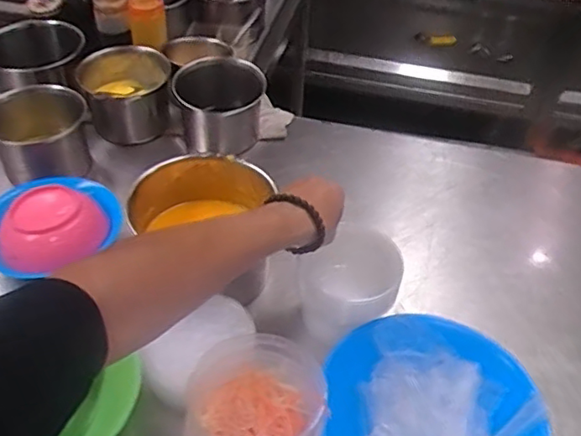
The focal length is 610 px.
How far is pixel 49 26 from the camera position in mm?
994

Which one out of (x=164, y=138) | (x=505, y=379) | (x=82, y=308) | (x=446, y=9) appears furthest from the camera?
(x=446, y=9)

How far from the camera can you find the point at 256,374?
0.563 meters

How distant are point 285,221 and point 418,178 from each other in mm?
430

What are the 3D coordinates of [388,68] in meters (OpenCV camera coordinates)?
(0.311, -0.477, 1.929)

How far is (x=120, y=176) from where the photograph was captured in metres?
0.916

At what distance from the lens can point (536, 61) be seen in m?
1.791

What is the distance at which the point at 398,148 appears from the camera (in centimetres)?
98.1

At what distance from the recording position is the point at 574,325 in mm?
758

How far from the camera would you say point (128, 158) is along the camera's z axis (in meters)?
0.937

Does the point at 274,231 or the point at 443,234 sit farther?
the point at 443,234

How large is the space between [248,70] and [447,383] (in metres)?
0.582

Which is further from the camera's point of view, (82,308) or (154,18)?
(154,18)

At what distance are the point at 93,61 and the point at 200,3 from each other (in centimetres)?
31.2

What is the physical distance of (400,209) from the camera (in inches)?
34.84

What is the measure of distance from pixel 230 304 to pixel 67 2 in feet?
2.015

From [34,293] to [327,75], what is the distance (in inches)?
63.40

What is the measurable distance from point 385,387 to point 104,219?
0.377m

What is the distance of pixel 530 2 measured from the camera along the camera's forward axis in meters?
1.657

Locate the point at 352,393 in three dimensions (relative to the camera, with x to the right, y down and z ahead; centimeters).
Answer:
(6.4, 18.3, 62.9)

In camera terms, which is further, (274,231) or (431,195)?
(431,195)

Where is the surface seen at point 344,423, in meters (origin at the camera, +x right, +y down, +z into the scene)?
(0.054, 0.204, 0.601)

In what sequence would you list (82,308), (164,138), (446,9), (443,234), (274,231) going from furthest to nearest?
(446,9) > (164,138) > (443,234) > (274,231) > (82,308)
